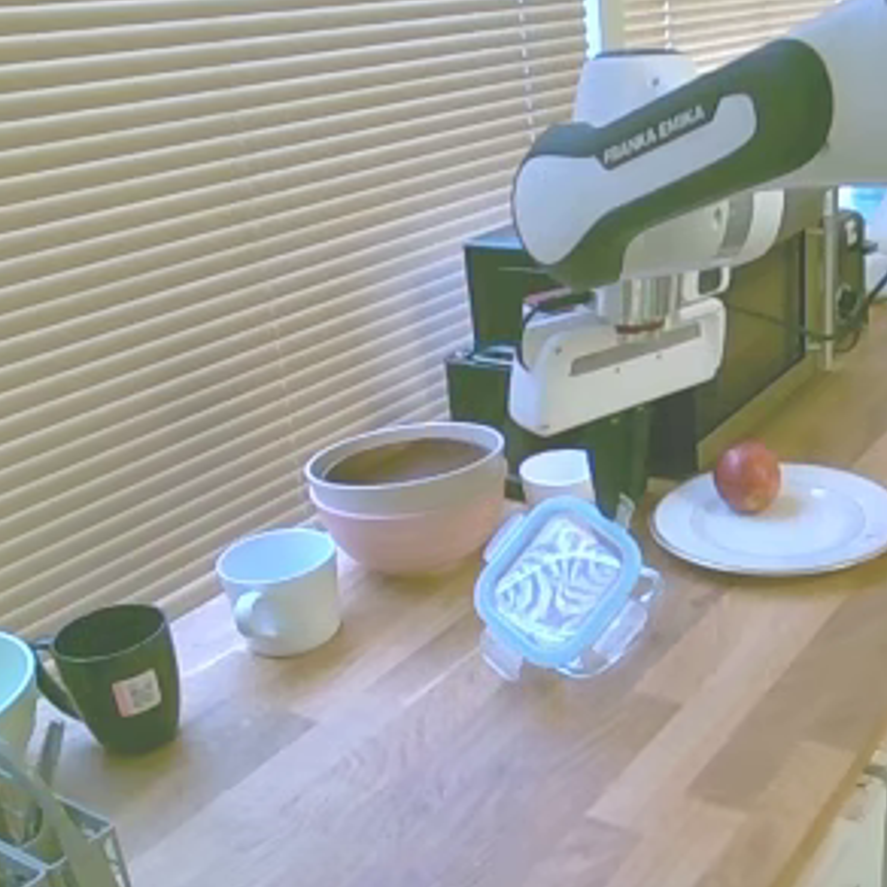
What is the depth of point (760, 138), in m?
0.58
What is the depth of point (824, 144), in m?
0.58
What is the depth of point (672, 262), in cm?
74.3
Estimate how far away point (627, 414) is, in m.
0.93
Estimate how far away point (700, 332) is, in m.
0.94
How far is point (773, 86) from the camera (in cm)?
57.4
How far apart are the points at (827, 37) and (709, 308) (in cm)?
36.1
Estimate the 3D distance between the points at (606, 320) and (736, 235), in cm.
13.9
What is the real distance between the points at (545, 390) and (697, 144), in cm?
26.4
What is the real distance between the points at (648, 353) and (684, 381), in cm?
5.2
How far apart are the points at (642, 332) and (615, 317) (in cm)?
2.9
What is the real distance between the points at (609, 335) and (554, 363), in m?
0.05
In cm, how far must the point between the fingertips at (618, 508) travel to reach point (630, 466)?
4.3
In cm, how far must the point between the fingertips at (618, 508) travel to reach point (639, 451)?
5.4
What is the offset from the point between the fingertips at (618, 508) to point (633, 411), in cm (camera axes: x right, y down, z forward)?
1.2, -7.4, -4.8
